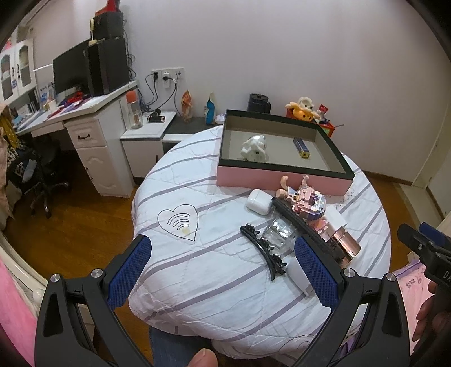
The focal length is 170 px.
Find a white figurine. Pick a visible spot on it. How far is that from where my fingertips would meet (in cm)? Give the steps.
Where the fingertips would meet: pixel (220, 230), depth ~ 13.1 cm
White figurine: pixel (252, 150), depth ~ 34.1 cm
Ahead = object depth - fingertip depth = 34.1 - 13.1 = 21.0 cm
Right of the fingertips ~ 6.4 cm
Down from the fingertips ~ -10.4 cm
Straight-line distance = sqrt(ahead**2 + right**2 + down**2) = sqrt(21.0**2 + 6.4**2 + (-10.4)**2) = 24.3 cm
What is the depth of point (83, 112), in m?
0.656
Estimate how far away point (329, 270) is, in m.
0.066
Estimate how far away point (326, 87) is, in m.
0.987
